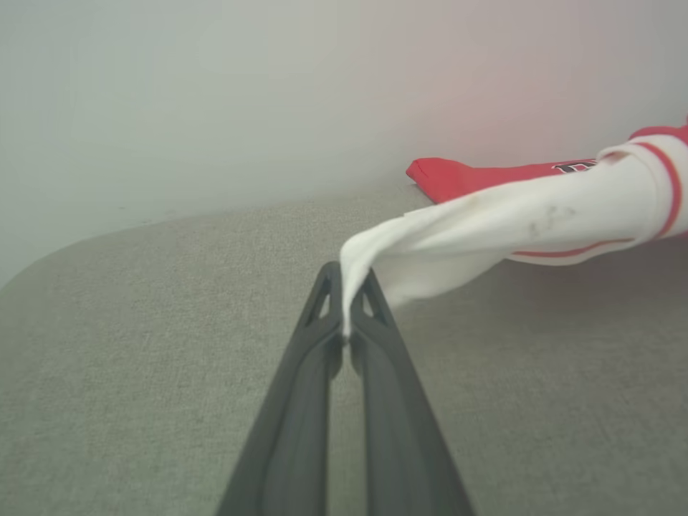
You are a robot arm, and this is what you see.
Between the spot at <34, 165> and the pale wall at <188, 108>, what's the distance, in mm? A rough figure will do.
=> roughly 226 millimetres
How long would a straight line from the spot at <242, 172> to the spot at <94, 321> be, in mm? A rough figure will do.
=> Somewhere around 286 millimetres.
how far away is the pale wall at <188, 108> from the camera in this shot
(Unit: mm) A rough figure will do.
=> It's about 425 millimetres away.
Camera distance of the spot at <262, 128>, in mm? A rough figure will do.
=> 443 millimetres, roughly.
From where the camera stands, is the spot at <242, 172> or the spot at <542, 471> closer?
=> Closer: the spot at <542, 471>
What's farther from the viewpoint: the spot at <94, 321> or the spot at <304, 65>?
=> The spot at <304, 65> is the farther one.
is the spot at <119, 317> behind the spot at <34, 165> depth-wise
=> Nope.
